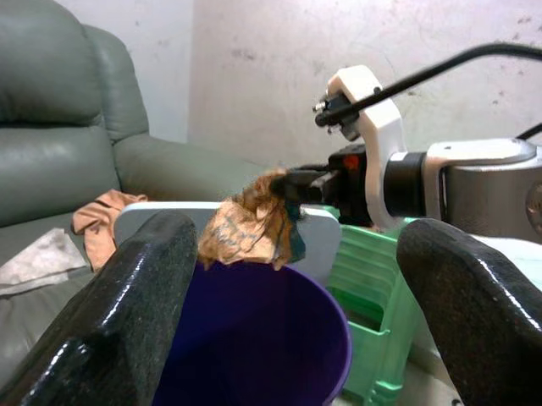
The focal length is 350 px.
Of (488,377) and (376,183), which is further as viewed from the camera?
(376,183)

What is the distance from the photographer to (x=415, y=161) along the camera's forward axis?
0.234m

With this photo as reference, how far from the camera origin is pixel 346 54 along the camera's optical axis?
3.587 ft

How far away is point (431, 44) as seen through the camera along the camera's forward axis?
3.104ft

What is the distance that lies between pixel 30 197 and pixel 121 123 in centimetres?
35.7

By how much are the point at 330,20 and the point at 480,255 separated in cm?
120.3

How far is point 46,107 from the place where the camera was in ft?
3.004

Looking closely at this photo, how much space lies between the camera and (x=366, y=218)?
26.6 cm

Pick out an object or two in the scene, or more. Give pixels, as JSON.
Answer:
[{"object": "bin", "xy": [253, 334]}]

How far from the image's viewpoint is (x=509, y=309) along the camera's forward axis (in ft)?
0.200

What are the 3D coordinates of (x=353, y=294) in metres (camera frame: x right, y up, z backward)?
(0.200, -0.231, -0.871)

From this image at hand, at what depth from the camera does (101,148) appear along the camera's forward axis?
3.364 feet

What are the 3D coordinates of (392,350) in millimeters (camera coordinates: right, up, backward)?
(289, -361, -841)

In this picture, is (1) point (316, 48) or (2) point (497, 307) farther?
(1) point (316, 48)

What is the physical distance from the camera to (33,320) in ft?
1.874

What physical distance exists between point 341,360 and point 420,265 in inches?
13.11

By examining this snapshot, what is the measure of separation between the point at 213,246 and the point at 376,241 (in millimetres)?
582

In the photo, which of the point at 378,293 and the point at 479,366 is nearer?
the point at 479,366
